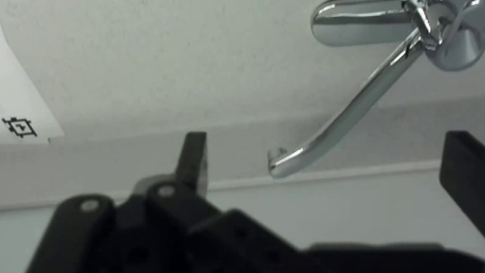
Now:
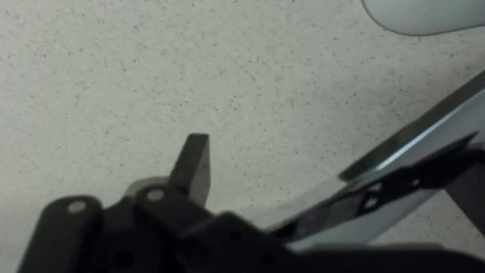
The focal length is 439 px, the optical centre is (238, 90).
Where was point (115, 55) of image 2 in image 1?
[187, 37]
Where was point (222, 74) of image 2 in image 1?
[239, 53]
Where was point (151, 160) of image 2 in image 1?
[185, 95]
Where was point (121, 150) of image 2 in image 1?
[169, 88]
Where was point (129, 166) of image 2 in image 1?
[171, 97]
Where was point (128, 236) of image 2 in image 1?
on the gripper
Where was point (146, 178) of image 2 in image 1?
[179, 105]
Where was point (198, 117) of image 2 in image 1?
[220, 73]
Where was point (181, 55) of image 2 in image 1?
[221, 41]
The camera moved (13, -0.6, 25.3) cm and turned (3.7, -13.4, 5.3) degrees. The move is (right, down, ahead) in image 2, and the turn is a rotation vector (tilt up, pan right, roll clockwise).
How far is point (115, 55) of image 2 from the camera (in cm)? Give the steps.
Same point in image 1: (187, 37)
Lens distortion: small
Corrected for the turn = (187, 37) rotated by (-3.7, 13.4, -5.3) degrees = (287, 66)
Parallax in x = 287 - 115 = 172 px
Pixels from centre = 287 - 238 = 49 px
Depth = (focal length · move right - pixels from centre · move ahead) / parallax = (439 · 13 - 49 · 25.3) / 172 = (5707 - 1239.7) / 172 = 4467.3 / 172 = 26.0 cm
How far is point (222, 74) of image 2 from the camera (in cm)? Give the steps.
Same point in image 1: (239, 53)
Lens distortion: small
Corrected for the turn = (239, 53) rotated by (-3.7, 13.4, -5.3) degrees = (341, 76)
Parallax in x = 341 - 222 = 119 px
Pixels from centre = 341 - 238 = 103 px
Depth = (focal length · move right - pixels from centre · move ahead) / parallax = (439 · 13 - 103 · 25.3) / 119 = (5707 - 2605.9) / 119 = 3101.1 / 119 = 26.1 cm
